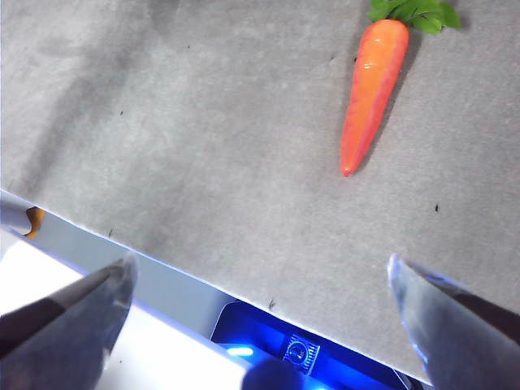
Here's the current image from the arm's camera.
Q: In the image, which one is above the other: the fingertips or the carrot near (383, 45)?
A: the carrot near (383, 45)
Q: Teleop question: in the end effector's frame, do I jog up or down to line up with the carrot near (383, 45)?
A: up
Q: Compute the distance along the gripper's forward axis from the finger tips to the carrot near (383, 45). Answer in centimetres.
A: about 22.7 cm
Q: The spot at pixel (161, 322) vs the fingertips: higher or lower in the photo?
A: lower
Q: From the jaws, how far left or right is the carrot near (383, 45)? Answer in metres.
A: right 0.102 m
